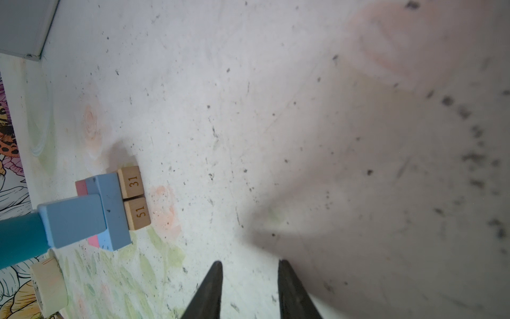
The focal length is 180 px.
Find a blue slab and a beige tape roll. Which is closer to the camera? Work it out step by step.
Blue slab: pixel (114, 238), depth ~ 14.8 cm
Beige tape roll: pixel (50, 289), depth ~ 38.7 cm
Depths: 14.8 < 38.7
Closer to the camera: blue slab
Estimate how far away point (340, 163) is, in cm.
7.5
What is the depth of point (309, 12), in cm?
7.4
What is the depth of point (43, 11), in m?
0.212
